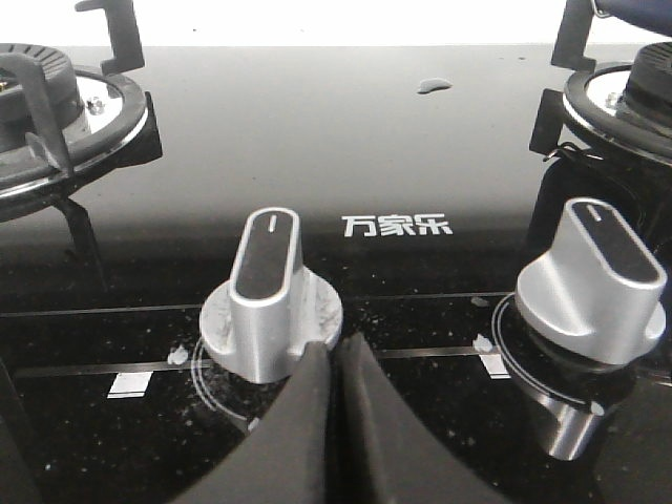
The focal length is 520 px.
The gap between the jaw tips and the silver stove knob seen at (274, 307) is about 2.5 cm.
